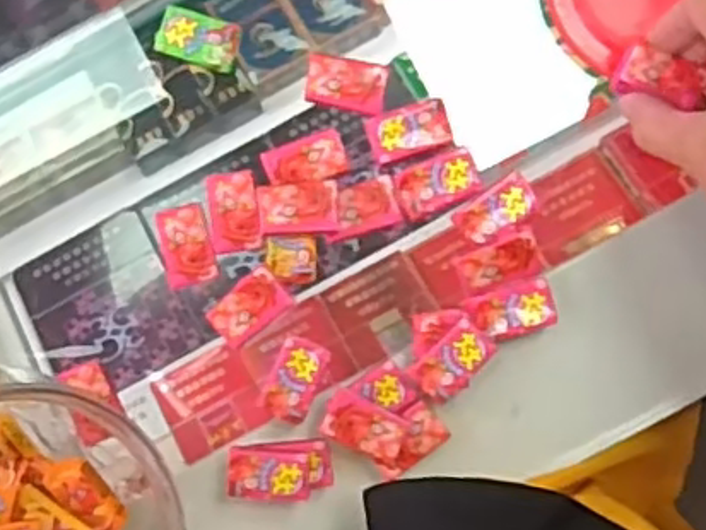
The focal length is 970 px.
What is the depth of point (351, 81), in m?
0.429
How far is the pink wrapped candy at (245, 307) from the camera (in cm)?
42.5
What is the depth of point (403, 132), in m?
0.429
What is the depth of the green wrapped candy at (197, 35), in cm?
43.2
